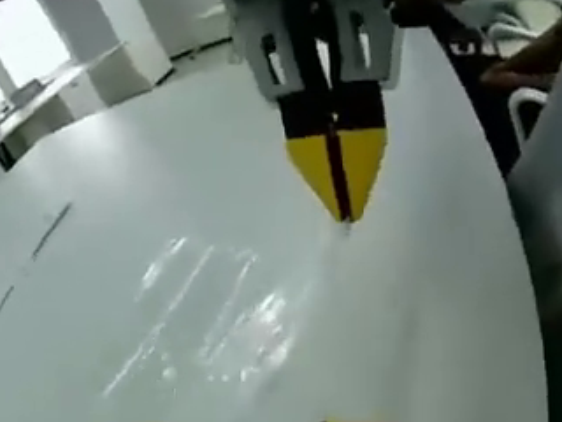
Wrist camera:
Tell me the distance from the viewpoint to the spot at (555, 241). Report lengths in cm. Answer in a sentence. The distance from the camera to the spot at (555, 241) is 22.3 centimetres.
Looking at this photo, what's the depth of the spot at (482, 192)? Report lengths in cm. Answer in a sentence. The depth of the spot at (482, 192) is 28.4 centimetres.
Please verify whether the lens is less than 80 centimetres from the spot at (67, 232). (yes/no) Yes.
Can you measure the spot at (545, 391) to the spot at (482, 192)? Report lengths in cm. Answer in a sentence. From the spot at (545, 391) to the spot at (482, 192) it is 17.3 centimetres.
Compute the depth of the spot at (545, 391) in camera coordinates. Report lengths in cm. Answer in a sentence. From the viewpoint of this photo, the spot at (545, 391) is 15.4 centimetres away.
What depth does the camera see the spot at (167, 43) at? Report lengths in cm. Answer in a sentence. The spot at (167, 43) sits 445.4 centimetres from the camera.
